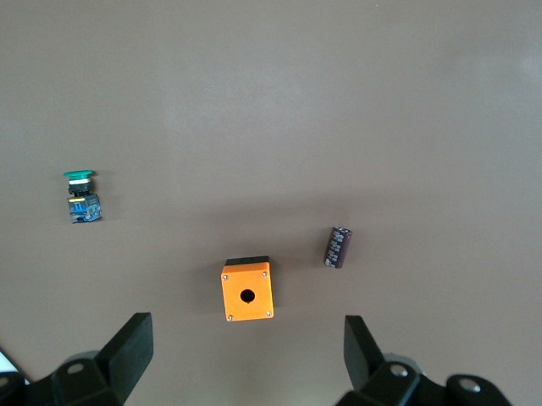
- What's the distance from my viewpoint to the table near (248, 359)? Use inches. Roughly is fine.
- 23 in
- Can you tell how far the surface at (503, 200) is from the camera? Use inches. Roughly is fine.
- 21 in
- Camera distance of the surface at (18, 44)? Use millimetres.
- 474 mm
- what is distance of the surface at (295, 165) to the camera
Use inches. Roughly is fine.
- 20 in
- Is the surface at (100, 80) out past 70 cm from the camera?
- Nope
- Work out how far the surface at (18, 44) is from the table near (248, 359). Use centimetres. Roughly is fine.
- 62 cm
